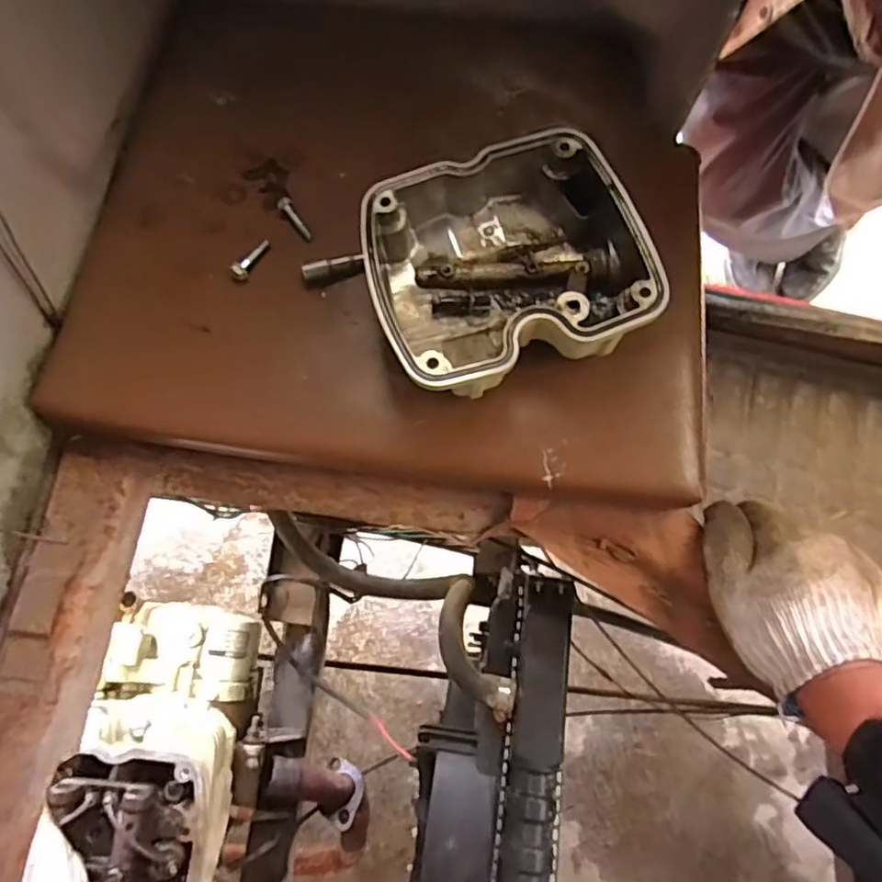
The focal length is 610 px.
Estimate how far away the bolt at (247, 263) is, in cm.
41.5
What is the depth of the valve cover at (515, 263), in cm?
38.3
